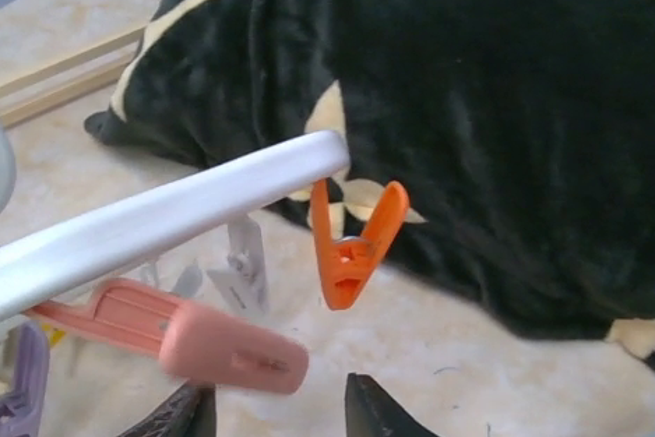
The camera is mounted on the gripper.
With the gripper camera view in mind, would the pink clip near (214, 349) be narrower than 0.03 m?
yes
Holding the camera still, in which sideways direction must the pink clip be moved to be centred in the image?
right
